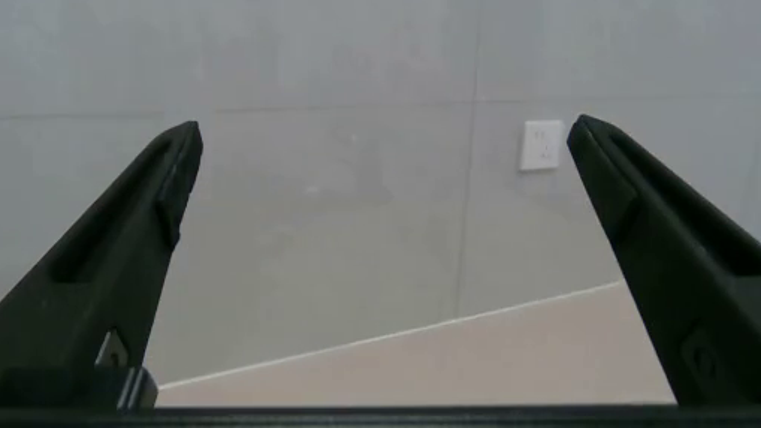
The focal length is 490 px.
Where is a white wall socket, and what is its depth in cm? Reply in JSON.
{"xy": [541, 145], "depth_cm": 91.6}
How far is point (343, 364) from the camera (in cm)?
78.5
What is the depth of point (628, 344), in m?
0.904
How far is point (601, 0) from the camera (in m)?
0.880
